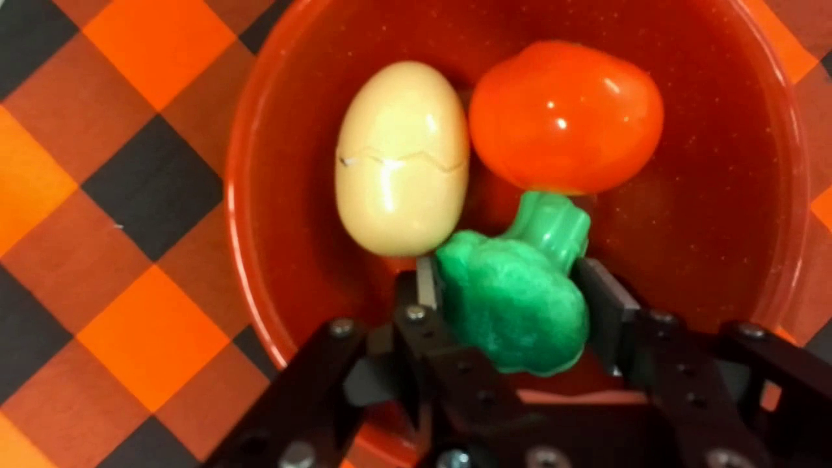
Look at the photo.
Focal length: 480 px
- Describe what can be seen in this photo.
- A red bowl sits on an orange and black checkered surface and holds a cream toy egg with a crack line, a shiny orange-red toy and a green toy broccoli. A dark gripper reaches in from the bottom, with its fingers on either side of the broccoli.
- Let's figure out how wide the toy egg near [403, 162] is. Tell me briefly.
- Looks like 4.3 centimeters.
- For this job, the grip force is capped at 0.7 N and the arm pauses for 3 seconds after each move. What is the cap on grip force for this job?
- The grip force is capped at 0.7 N.
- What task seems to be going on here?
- Picking up or placing toy broccoli
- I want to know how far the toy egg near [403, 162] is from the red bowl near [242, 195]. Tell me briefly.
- 5.0 centimeters
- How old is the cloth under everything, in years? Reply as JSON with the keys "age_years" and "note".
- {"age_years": null, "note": "The age of the cloth can't be told from the photo."}
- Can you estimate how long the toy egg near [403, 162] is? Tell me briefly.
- Somewhere around 6.3 centimeters.
